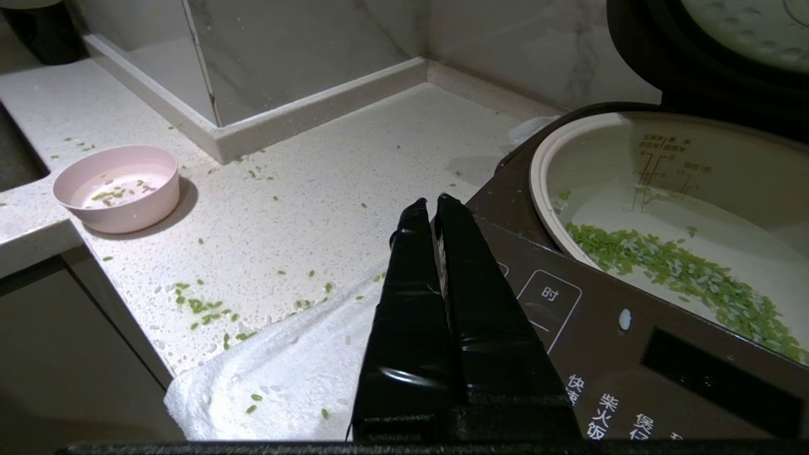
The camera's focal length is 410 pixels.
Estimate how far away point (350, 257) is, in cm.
44.1
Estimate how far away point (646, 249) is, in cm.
36.2
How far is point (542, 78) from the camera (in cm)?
64.6
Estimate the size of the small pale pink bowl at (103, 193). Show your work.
Actual size ≈ 12.4 cm
Edge pixels: (61, 203), (178, 177)
Size in the image = √((178 - 61)² + (203 - 177)²) = 120 px
